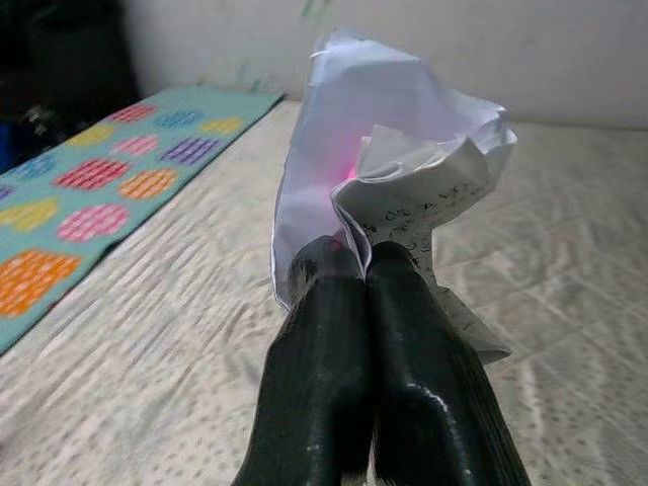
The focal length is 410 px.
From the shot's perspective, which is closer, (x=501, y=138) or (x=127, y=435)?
(x=501, y=138)

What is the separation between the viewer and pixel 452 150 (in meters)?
0.096

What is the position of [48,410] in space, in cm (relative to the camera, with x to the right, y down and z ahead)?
(-31.6, 19.7, 47.7)

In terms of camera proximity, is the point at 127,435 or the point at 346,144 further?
the point at 127,435

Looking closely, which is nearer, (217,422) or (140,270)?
(217,422)

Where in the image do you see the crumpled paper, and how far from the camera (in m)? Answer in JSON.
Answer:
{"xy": [424, 201], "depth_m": 0.101}

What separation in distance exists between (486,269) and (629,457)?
288mm

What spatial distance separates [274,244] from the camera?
4.88 inches

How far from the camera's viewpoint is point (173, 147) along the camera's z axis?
3.330ft

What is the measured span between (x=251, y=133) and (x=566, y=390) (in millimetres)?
888

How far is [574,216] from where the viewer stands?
29.85 inches

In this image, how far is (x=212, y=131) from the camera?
1.085 metres

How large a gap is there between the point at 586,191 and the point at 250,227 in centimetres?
66.5

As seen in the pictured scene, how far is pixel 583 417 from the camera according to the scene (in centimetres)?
45.4

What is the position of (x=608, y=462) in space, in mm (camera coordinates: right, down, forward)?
(287, 224, 417)

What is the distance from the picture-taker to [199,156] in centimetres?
97.8

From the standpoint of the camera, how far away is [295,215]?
10.9 centimetres

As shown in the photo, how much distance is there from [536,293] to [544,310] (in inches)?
1.29
